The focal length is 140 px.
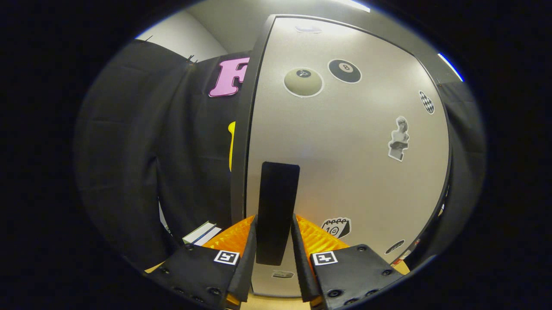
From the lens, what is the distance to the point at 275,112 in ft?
0.462

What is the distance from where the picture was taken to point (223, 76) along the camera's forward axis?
0.648 metres

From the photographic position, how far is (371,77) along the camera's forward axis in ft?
0.424

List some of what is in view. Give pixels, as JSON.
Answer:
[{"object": "black vertical bar handle", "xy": [277, 206]}]

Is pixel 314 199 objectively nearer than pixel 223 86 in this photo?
Yes

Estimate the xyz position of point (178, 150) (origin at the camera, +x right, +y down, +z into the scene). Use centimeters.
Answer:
(-55.7, -6.4, 62.9)

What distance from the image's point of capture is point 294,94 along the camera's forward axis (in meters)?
0.138

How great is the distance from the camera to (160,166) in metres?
0.621

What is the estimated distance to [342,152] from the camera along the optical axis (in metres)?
0.142

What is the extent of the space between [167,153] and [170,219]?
48.8cm

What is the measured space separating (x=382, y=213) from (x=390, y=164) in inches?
3.14

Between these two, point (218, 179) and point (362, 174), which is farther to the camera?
point (218, 179)

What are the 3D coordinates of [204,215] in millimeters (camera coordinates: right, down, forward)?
(-401, 333, 624)

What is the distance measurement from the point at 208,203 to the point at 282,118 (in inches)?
26.59

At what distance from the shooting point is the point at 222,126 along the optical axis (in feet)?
2.096

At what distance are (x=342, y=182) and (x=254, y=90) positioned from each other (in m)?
0.152

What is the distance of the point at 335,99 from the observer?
13.7 centimetres
